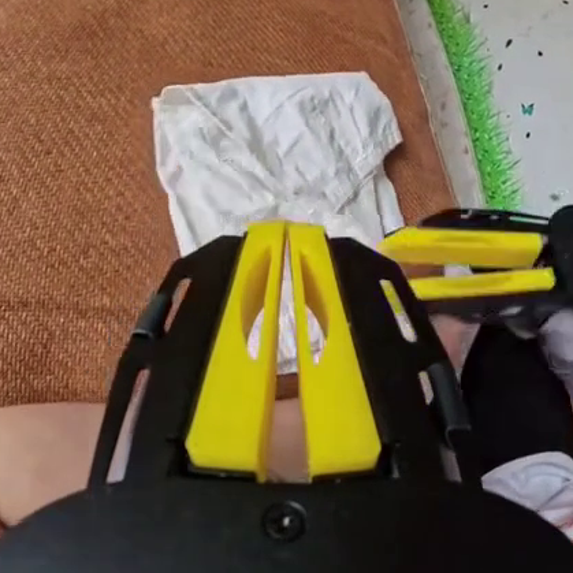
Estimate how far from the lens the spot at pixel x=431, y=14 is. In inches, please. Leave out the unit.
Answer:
85.8
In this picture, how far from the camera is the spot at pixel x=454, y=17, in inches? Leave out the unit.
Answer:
80.0
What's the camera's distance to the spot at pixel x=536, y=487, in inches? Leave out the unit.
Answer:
19.5
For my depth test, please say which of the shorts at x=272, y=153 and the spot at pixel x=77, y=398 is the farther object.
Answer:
shorts at x=272, y=153
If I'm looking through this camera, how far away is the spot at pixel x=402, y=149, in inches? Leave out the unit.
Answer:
28.7
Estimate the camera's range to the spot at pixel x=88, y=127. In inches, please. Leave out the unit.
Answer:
16.4
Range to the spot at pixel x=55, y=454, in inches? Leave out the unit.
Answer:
8.2
